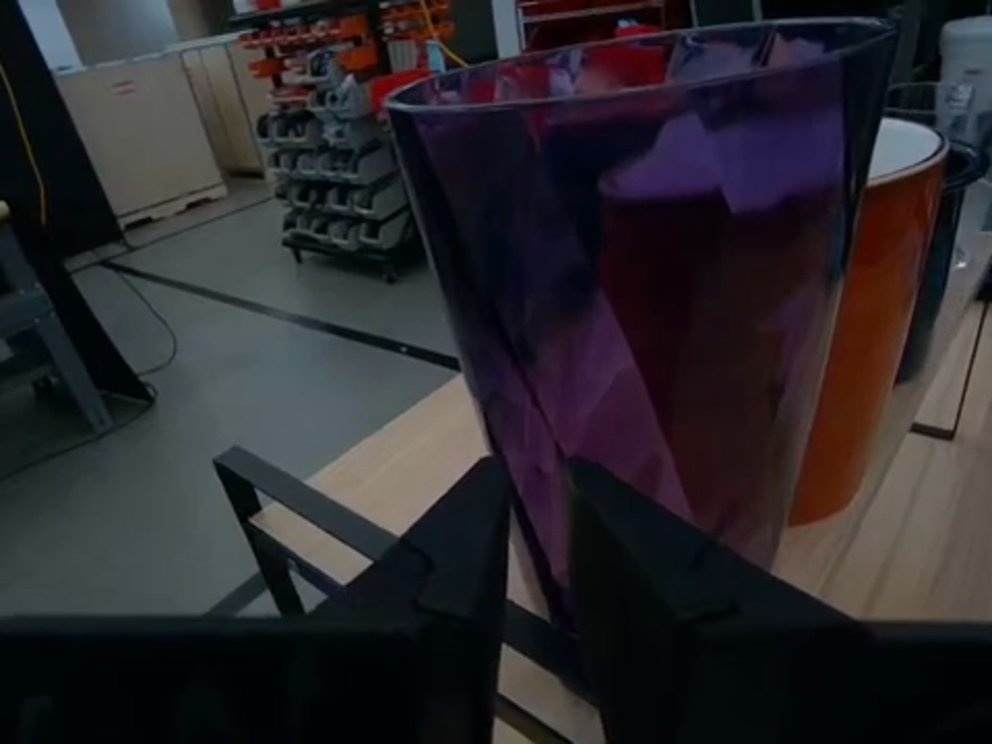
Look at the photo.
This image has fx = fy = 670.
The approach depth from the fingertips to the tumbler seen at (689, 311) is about 0.7 cm.
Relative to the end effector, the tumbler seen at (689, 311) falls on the right.
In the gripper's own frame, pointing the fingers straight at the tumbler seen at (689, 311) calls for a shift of 2.2 cm to the right and 2.9 cm up.
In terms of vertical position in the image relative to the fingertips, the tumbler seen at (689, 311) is further up.
